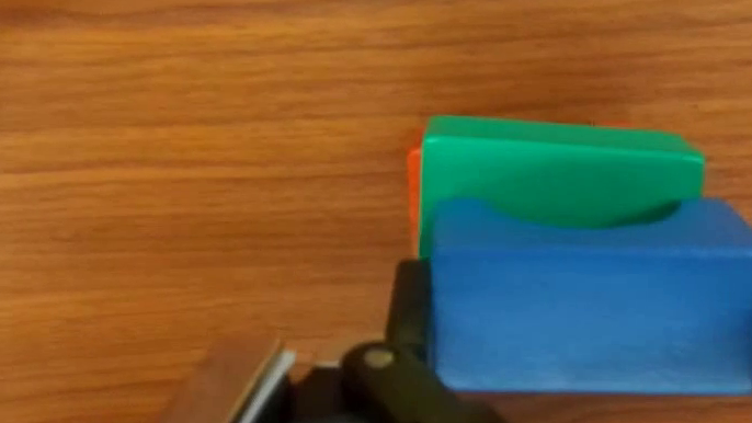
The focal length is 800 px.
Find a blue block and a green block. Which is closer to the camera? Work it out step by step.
Blue block: at (577, 309), depth ≈ 14.8 cm
Green block: at (567, 175), depth ≈ 17.0 cm
Compare the depths: 14.8 < 17.0
Closer: blue block
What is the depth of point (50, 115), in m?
0.239
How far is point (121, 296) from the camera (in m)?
0.256
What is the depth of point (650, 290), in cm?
14.7
